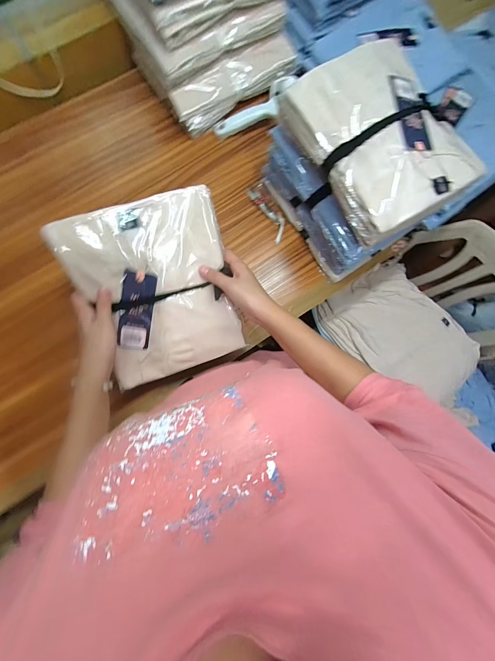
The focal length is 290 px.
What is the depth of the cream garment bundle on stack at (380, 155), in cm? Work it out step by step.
Opposite edges: (323, 63), (426, 218)
True span ≈ 27.3 cm
Span in the image = √((426 − 323)² + (218 − 63)²) = 186 px
Distance from the camera = focal length × true span / span in the image = 290 × 27.3 / 186 = 42.6 cm
